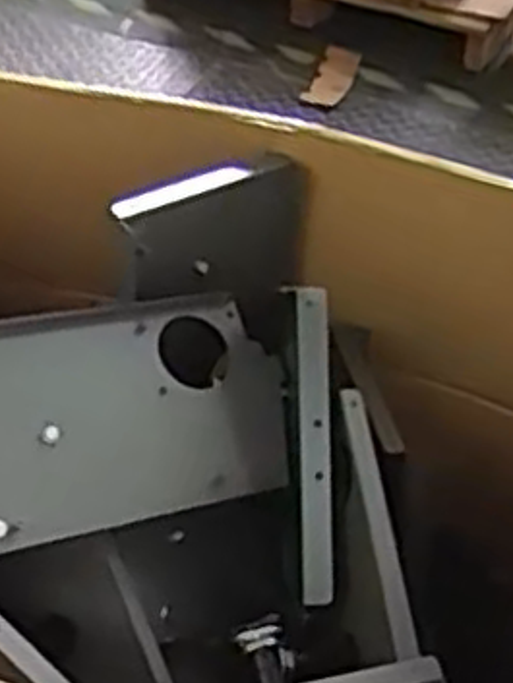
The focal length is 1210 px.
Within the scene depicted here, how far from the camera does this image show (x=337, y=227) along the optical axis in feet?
2.935

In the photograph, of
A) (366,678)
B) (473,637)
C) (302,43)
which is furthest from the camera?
(302,43)

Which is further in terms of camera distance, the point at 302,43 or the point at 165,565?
the point at 302,43

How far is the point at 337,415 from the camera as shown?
79.8 cm

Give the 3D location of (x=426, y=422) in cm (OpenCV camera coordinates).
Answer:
(13.6, 6.5, 95.4)

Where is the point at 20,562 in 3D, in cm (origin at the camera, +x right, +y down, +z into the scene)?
(-15.2, 14.2, 77.7)

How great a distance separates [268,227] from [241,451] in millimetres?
166

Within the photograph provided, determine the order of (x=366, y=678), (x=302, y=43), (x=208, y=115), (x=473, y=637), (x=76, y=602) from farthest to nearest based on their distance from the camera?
(x=302, y=43)
(x=473, y=637)
(x=208, y=115)
(x=76, y=602)
(x=366, y=678)

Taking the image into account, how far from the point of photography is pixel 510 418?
3.013ft

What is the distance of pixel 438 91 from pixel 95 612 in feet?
6.956

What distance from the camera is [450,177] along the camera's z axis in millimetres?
817

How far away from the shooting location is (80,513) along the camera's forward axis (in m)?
0.738

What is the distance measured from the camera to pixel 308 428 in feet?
2.621

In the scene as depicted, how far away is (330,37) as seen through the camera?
9.190 ft

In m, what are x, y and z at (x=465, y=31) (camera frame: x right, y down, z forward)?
(0.472, -0.694, 2.765)

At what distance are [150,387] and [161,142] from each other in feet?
0.629

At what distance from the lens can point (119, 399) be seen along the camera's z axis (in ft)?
2.632

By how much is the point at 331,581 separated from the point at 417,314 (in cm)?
22.4

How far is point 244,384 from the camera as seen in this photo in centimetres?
87.2

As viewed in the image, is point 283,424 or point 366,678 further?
point 283,424

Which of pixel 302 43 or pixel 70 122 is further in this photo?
pixel 302 43

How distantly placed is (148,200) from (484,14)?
2.173 meters

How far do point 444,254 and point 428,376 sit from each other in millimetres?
113
